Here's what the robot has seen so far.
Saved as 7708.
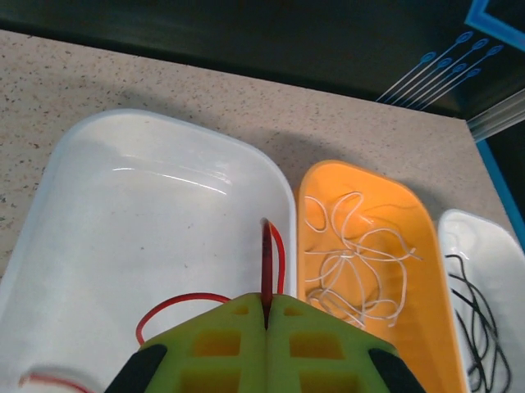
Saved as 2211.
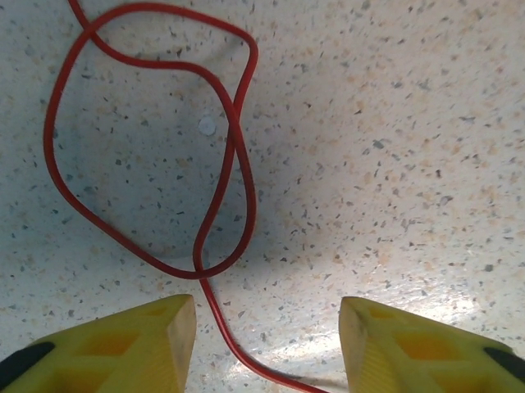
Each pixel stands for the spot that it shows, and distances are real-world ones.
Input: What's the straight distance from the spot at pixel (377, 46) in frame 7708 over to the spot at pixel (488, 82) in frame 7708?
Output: 10.1 in.
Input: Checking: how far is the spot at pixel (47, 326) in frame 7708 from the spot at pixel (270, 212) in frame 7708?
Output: 6.6 in.
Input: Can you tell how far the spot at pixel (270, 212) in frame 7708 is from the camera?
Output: 10.2 in.
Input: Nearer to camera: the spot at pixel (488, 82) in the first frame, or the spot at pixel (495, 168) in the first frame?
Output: The spot at pixel (488, 82) in the first frame.
